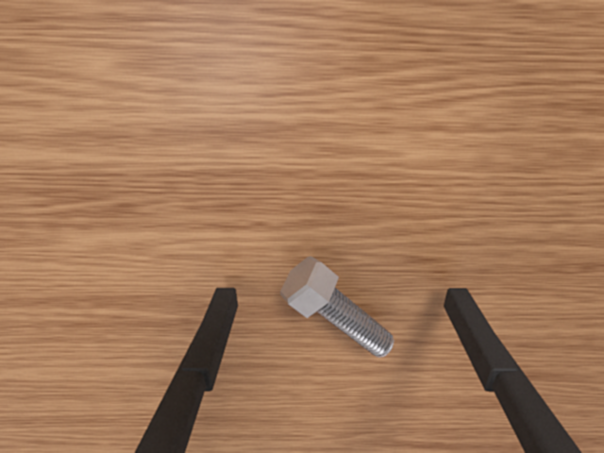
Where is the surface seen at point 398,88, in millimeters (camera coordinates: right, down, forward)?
(29, -41, 101)

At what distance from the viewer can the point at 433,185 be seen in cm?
11.6

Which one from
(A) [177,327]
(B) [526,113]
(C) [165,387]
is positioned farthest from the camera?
(C) [165,387]

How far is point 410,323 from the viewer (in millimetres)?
149

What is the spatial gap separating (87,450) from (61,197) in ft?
0.559

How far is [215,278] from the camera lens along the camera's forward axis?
0.139 metres

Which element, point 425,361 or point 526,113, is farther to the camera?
point 425,361

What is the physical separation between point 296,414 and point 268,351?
5.2cm

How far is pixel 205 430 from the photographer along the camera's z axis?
0.194 meters

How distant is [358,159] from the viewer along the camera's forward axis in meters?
0.112

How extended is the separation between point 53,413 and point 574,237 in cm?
26.3

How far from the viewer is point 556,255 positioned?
12.9 centimetres

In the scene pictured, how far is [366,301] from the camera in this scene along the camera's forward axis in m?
0.143

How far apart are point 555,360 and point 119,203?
203mm

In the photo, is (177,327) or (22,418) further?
(22,418)

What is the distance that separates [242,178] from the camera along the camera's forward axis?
0.385 feet

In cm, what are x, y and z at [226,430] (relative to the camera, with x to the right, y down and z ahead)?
(-4.2, 11.5, 19.4)
